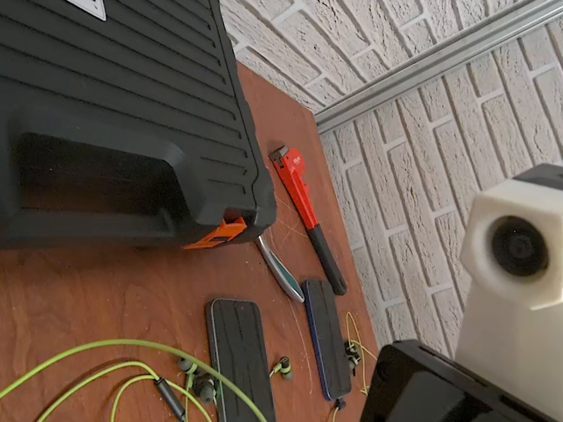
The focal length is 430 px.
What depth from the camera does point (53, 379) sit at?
0.913 feet

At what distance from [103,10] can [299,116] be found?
473 millimetres

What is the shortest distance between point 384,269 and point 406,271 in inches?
1.73

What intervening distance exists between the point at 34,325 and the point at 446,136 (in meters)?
0.676

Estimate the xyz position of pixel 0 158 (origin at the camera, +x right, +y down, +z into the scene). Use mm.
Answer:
(-123, -22, 217)

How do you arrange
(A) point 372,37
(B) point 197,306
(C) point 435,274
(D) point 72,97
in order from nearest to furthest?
(D) point 72,97, (B) point 197,306, (A) point 372,37, (C) point 435,274

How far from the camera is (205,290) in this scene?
1.360 ft

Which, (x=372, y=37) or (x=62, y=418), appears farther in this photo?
(x=372, y=37)

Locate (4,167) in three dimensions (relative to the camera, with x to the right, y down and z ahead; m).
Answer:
(-0.121, -0.017, 0.216)

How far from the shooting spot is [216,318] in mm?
398

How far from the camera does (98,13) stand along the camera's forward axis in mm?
306

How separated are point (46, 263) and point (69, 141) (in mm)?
86

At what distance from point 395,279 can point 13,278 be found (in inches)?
24.84

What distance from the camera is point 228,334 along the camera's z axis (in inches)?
15.81

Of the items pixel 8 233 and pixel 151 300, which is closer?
pixel 8 233

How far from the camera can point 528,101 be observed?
67.6cm

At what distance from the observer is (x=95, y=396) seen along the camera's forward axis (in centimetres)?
29.5

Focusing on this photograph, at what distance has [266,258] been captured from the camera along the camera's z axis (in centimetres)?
51.2

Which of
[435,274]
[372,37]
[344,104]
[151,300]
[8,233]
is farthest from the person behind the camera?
[344,104]

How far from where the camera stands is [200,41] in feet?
1.322

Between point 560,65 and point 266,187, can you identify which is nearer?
point 266,187

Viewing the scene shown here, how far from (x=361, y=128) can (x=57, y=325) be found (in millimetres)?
663

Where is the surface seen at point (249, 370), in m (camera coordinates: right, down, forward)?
(-0.027, 0.142, 0.409)
